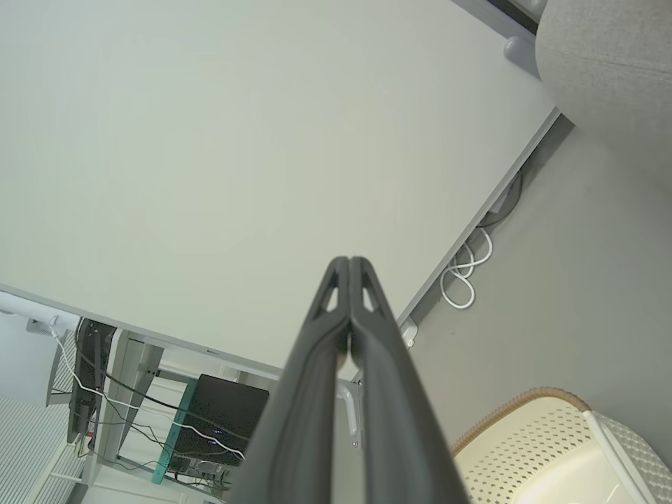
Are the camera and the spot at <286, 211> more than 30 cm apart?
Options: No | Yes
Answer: Yes
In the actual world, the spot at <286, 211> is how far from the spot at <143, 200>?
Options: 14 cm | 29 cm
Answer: 29 cm
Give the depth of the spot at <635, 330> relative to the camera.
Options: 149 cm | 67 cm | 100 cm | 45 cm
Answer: 45 cm
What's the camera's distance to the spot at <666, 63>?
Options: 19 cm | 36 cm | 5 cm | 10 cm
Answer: 19 cm
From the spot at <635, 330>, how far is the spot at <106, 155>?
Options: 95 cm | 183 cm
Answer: 95 cm
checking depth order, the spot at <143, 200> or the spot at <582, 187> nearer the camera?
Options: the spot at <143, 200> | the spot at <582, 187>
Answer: the spot at <582, 187>
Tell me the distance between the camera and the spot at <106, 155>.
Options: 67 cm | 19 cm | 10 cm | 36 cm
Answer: 67 cm
